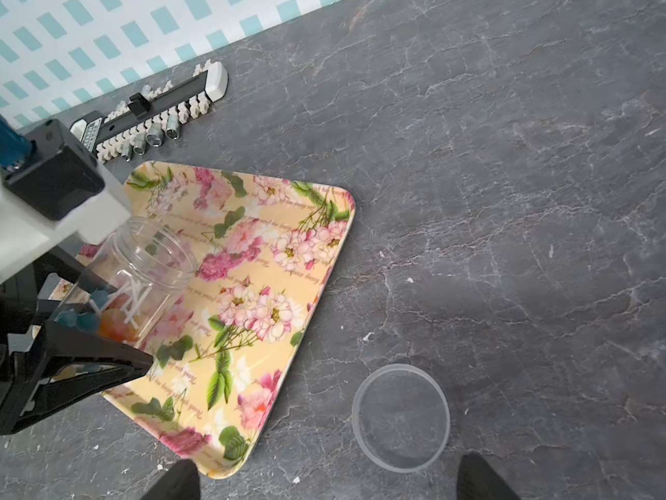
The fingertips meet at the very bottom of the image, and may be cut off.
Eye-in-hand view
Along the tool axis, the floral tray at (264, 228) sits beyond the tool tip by 9.4 inches.
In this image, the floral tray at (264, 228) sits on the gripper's left.
